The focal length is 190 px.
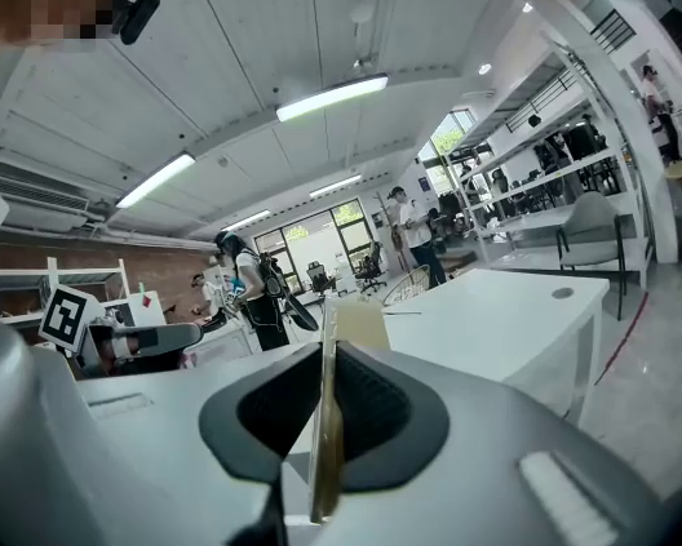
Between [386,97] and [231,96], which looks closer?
[231,96]

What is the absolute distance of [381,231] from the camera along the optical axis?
16.458ft

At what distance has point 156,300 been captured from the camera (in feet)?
7.751

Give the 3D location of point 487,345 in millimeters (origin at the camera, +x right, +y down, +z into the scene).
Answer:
(322, 166, 374)

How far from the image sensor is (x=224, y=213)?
376.4cm

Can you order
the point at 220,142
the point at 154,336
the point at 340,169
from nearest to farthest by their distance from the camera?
1. the point at 154,336
2. the point at 220,142
3. the point at 340,169

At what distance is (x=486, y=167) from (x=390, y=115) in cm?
177.1

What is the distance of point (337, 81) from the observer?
1634 mm

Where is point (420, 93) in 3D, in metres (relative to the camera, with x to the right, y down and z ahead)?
(1.276, -2.697, 2.172)

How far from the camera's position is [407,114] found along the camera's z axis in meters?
2.674

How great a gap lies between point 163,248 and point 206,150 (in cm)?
310.5

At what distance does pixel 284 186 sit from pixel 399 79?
2862mm

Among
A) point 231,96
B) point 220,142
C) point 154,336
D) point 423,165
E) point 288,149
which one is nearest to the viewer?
point 154,336

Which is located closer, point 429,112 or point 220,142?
point 220,142

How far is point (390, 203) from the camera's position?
16.766ft

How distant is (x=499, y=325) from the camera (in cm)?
41.0

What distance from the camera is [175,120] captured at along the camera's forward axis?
1244mm

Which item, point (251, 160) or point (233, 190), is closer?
point (251, 160)

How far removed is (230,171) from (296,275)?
3125mm

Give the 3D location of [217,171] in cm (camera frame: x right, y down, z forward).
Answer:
(-190.2, -154.3, 243.3)

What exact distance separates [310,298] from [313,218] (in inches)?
84.59

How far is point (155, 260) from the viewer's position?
3.129m

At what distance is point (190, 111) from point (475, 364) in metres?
2.690
